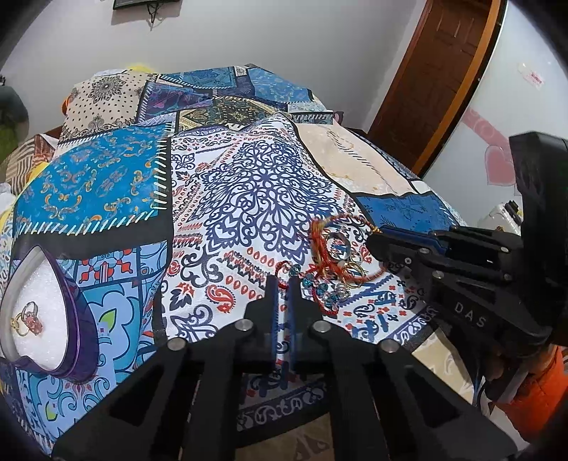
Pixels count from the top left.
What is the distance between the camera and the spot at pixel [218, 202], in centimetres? 14.9
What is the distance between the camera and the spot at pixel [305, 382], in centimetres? 8.0
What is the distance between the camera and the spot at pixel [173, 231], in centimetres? 16.4
